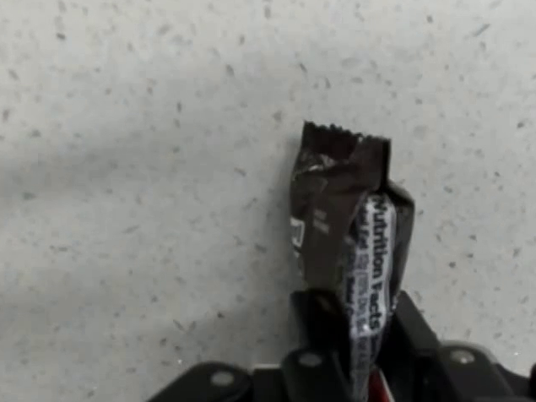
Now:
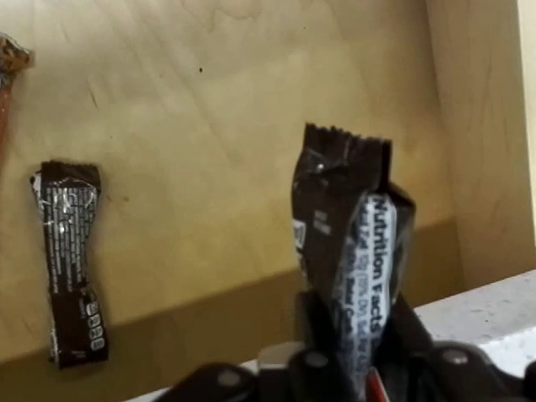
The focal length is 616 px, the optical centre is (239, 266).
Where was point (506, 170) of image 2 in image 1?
out of view
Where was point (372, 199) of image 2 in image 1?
moved
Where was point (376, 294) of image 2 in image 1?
moved
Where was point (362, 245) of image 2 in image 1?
moved
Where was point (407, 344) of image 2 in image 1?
on the gripper
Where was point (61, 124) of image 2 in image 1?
out of view
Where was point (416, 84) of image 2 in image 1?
out of view
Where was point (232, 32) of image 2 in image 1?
out of view
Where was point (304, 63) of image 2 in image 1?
out of view
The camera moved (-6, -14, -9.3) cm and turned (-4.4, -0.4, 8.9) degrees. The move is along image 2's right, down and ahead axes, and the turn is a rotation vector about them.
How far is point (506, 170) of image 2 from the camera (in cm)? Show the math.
In image 1: out of view, so can't triangulate
Depth by eye: about 29.4 cm
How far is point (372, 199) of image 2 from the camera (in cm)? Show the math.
In image 1: it moved, so can't triangulate
Depth by eye: about 13.2 cm
